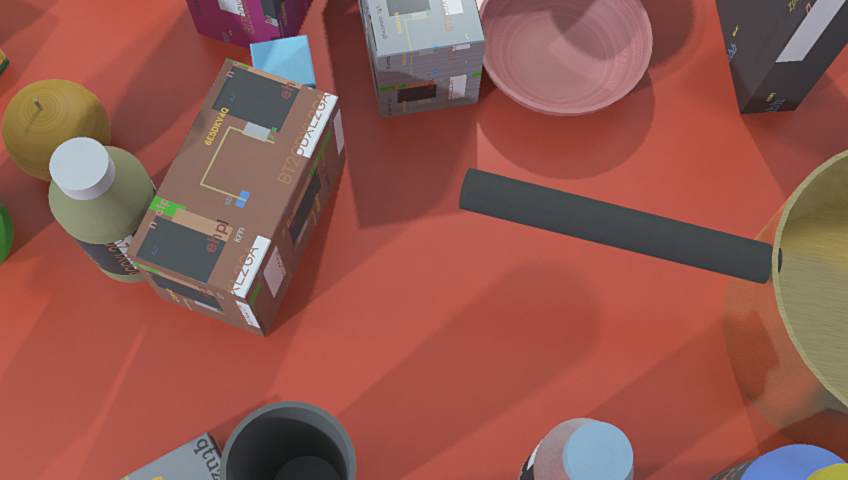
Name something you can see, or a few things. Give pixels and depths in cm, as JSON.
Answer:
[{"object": "bottle", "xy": [100, 201], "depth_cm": 52.3}]

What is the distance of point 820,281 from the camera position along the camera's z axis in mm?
614

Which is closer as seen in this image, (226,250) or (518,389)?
(226,250)

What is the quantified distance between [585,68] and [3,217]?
1.255ft

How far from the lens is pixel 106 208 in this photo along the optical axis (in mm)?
526

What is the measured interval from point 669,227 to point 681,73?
191 millimetres

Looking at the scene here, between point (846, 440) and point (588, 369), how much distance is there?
0.478 ft

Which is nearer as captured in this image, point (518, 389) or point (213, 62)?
point (518, 389)

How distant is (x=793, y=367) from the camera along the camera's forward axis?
51.7 cm

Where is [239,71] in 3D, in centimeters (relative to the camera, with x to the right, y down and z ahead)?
(-10.5, -9.6, 56.8)

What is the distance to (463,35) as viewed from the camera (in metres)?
0.585

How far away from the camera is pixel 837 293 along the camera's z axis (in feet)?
2.006

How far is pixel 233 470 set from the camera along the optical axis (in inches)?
19.13

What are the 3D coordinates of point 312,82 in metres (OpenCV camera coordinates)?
(-0.070, -0.098, 0.619)

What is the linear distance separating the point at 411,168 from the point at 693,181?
0.597 feet

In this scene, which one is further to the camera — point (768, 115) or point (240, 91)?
point (768, 115)

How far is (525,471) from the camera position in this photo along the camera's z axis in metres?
0.533

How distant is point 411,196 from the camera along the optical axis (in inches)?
24.93
